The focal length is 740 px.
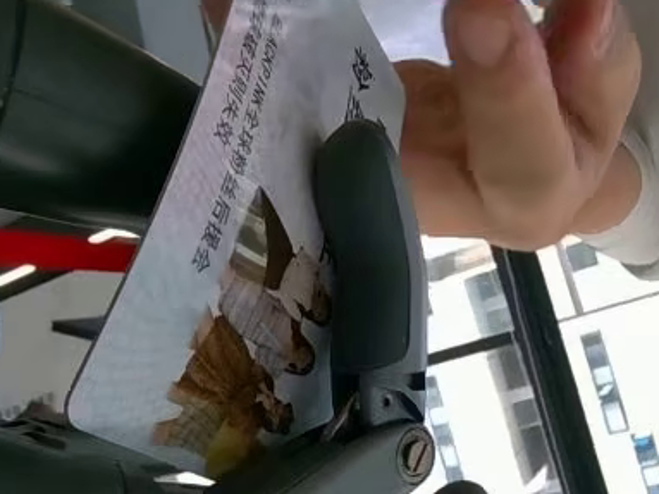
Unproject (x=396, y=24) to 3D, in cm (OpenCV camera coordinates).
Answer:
(22.2, -71.5, 247.9)

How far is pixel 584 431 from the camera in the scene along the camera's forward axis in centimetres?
310.9

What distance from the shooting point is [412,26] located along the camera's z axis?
250.5cm

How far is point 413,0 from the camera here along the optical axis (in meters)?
2.369

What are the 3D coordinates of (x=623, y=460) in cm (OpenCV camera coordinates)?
(127.1, 92.1, 307.1)

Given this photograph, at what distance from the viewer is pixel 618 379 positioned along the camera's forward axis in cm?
313.1

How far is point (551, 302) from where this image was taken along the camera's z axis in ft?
10.656

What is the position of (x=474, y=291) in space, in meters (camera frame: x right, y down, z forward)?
(0.692, 0.219, 3.512)

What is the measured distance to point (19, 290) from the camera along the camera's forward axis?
3.166 metres

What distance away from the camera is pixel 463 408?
3.487m

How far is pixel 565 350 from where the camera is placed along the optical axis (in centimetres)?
321.7

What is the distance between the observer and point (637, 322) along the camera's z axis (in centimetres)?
313.5
